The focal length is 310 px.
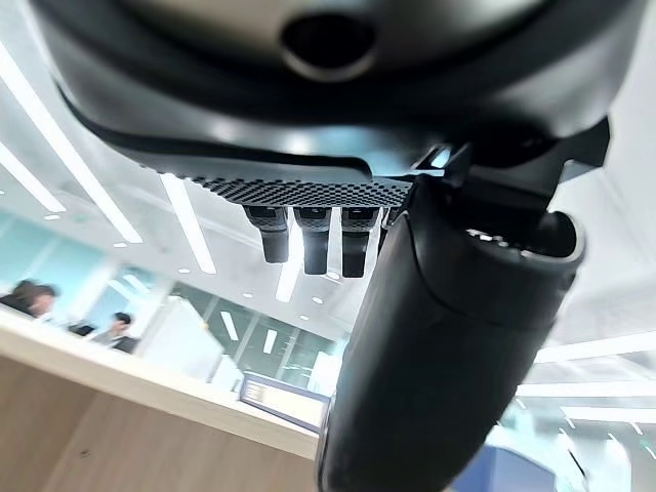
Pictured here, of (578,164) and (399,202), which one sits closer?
(578,164)

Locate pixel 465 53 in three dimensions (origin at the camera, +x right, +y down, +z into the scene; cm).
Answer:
(1.8, -3.1, 4.7)

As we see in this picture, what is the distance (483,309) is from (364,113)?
4.2 centimetres

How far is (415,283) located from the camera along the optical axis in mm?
65

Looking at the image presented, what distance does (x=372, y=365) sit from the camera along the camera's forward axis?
0.243 ft

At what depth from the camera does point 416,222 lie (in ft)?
0.209

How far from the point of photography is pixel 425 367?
67 millimetres

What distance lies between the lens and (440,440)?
7.2 centimetres

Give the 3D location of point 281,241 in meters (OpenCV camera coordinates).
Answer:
(-0.031, -0.008, 0.157)

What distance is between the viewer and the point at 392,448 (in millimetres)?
75

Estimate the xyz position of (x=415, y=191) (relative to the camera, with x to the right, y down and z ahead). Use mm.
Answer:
(15, -14, 65)

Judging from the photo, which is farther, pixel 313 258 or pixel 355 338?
pixel 313 258

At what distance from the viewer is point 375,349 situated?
0.241ft

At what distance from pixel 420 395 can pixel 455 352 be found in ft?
0.044

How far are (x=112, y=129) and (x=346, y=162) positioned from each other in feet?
0.144

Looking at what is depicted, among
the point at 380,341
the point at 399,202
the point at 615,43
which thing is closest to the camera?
the point at 615,43

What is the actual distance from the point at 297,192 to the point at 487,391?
0.067 m

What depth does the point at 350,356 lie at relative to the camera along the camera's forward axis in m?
0.083

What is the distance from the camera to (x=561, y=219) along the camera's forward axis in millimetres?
61

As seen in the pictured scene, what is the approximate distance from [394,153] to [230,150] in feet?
0.105

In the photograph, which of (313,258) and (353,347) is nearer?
(353,347)

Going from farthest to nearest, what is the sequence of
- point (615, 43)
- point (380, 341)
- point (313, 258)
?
point (313, 258), point (380, 341), point (615, 43)

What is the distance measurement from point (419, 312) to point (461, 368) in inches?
0.58
